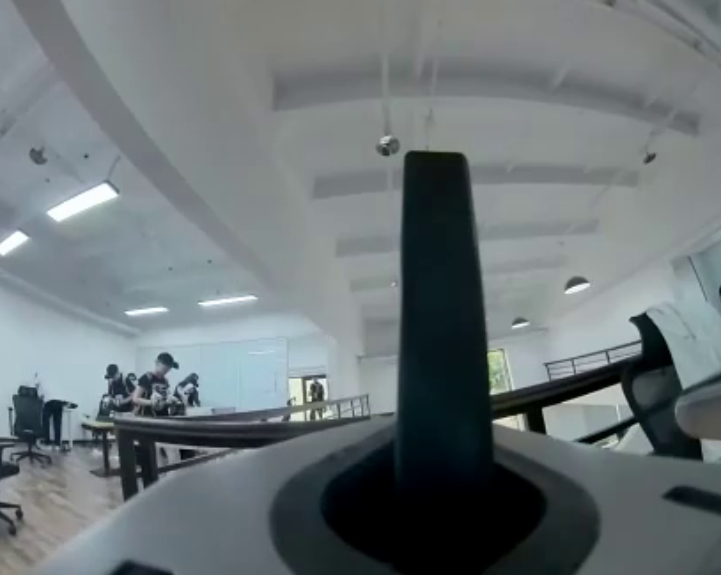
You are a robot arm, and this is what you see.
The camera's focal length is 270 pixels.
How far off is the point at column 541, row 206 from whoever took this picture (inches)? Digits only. 133.4
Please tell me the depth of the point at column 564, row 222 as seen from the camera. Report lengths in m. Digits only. 3.675
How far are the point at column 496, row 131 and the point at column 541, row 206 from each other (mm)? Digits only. 1715
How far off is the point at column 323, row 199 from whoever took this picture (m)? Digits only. 3.293
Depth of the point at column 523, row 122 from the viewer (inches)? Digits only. 87.1
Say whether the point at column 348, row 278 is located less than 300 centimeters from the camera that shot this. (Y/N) N
